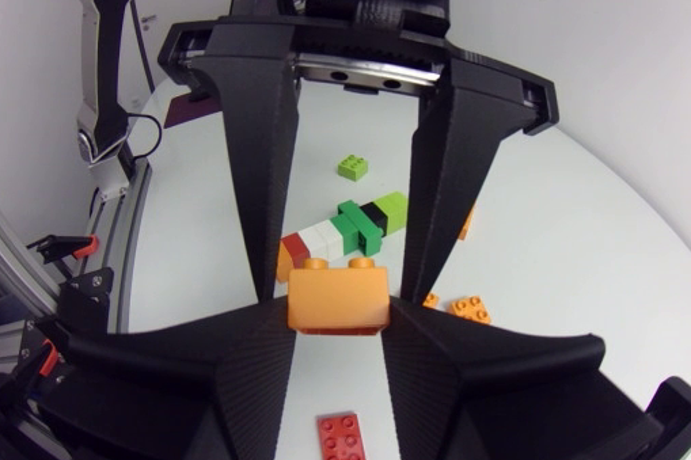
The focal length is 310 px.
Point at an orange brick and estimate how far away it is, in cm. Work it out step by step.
Position in the image: (337, 296)
Edges: (288, 296), (388, 296)
Size in the image = 388 − 288 = 100 px
Actual size ≈ 3.3 cm
Depth = focal length × actual size / size in the image = 310 × 3.3 / 100 = 10.2 cm
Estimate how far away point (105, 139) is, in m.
0.351
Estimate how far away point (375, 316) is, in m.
0.097
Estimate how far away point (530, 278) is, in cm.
30.3
